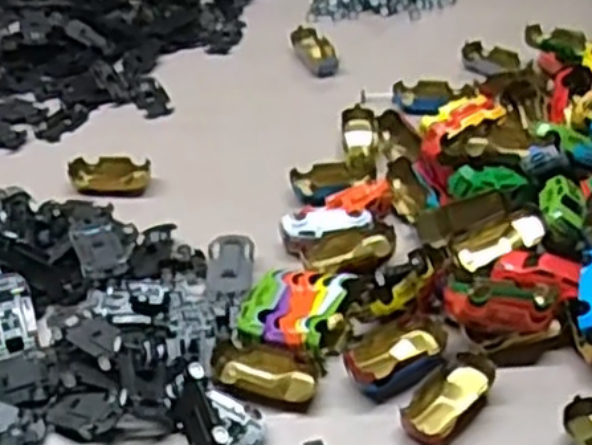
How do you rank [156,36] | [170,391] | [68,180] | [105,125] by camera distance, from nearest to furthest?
1. [170,391]
2. [68,180]
3. [105,125]
4. [156,36]

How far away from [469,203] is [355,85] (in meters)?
0.205

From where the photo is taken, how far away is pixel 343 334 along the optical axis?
552 millimetres

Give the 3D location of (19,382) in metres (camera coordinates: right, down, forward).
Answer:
(-0.164, 0.094, 0.508)

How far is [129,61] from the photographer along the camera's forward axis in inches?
32.03

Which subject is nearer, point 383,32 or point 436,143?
point 436,143

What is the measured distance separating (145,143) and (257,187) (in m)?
0.116

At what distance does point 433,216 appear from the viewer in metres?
0.617

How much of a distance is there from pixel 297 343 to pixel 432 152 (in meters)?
0.188

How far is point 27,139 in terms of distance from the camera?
0.730 metres

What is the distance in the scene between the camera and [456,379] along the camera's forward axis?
524mm

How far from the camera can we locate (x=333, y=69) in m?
0.803

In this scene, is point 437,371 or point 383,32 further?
point 383,32

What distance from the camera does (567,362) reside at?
1.765 feet

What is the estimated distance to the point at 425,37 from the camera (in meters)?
0.835

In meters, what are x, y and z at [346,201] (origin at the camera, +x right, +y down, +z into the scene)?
(0.035, -0.014, 0.622)

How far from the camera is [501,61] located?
79.5 cm

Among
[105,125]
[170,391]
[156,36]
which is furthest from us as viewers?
[156,36]

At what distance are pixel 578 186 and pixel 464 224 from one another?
3.40 inches

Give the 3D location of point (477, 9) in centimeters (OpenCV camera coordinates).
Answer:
(17.8, -20.9, 88.6)

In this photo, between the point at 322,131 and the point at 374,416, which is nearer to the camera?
the point at 374,416

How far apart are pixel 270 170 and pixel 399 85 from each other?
0.144m

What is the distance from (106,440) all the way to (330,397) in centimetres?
13.4
